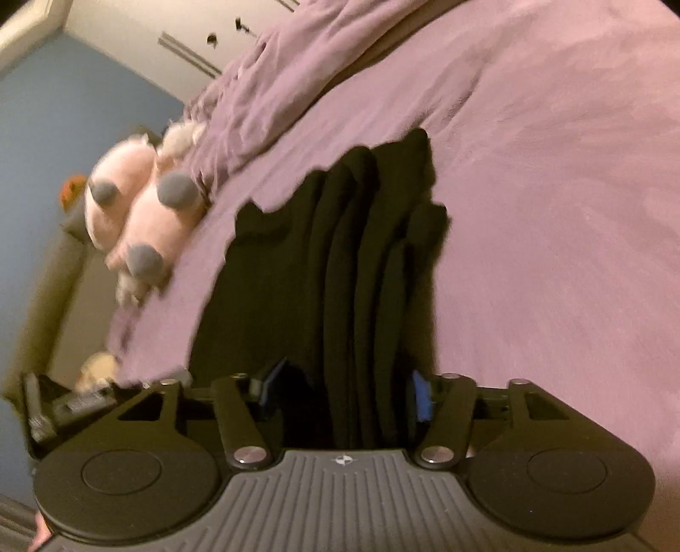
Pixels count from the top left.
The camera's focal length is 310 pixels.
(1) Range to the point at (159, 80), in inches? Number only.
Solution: 72.1
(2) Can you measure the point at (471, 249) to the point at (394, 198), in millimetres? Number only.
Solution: 53
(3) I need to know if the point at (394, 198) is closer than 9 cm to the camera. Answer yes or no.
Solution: no
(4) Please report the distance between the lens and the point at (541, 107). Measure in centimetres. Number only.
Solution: 15.8
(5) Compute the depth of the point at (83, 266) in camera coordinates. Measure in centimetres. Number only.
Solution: 113.3
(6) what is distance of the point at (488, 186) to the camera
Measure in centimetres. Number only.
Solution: 17.0
